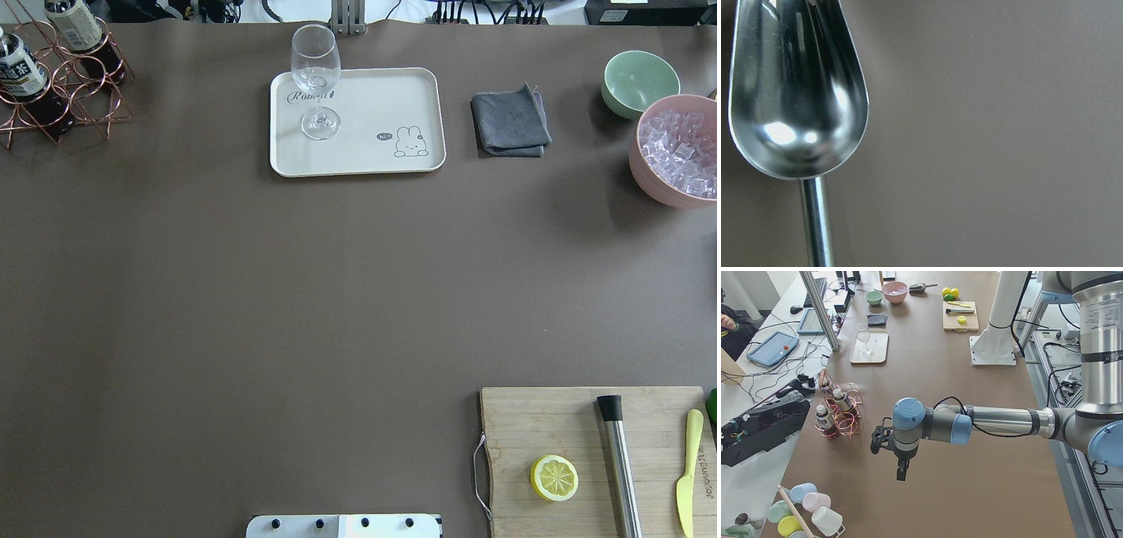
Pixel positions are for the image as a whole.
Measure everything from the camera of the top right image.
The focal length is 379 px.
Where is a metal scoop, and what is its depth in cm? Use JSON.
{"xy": [798, 79], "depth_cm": 28.1}
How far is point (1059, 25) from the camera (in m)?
0.310
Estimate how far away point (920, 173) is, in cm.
32.2
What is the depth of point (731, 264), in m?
0.323
